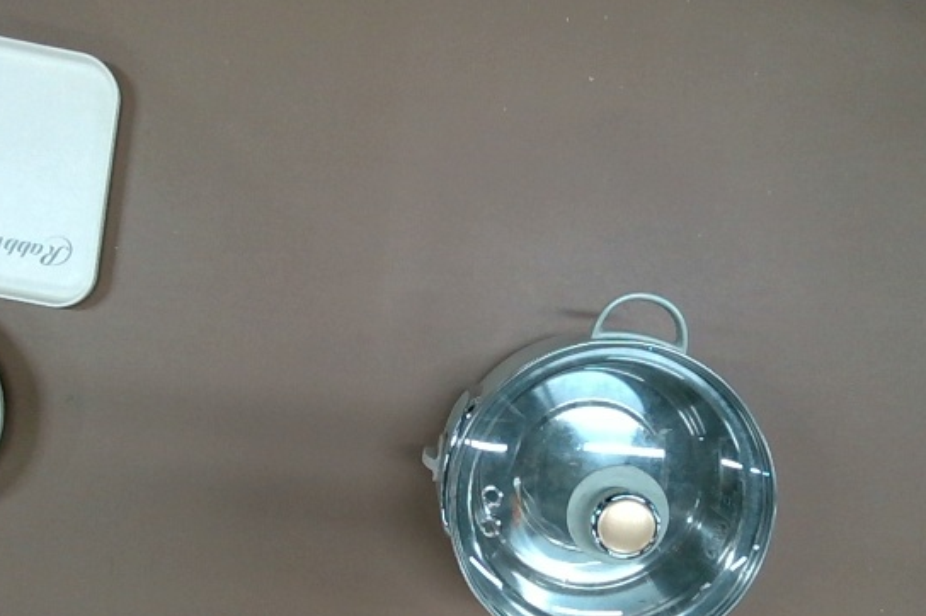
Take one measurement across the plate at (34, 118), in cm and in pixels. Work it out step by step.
Physical size: about 22.2 cm
Edge pixels: (34, 45), (34, 302)
Size in the image = 302 - 45 = 257 px
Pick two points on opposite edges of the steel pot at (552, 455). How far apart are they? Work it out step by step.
Physical size: about 23.8 cm
Edge pixels: (461, 571), (752, 417)
Size in the image = sqrt((752 - 461)^2 + (571 - 417)^2) = 329 px
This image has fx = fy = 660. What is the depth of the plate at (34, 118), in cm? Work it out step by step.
Depth = focal length * physical size / size in the image = 660 * 22.2 / 257 = 57.0 cm
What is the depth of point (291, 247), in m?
0.590
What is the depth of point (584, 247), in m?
0.594
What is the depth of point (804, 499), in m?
0.618
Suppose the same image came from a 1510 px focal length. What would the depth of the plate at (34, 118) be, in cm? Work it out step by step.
Depth = focal length * physical size / size in the image = 1510 * 22.2 / 257 = 130.4 cm
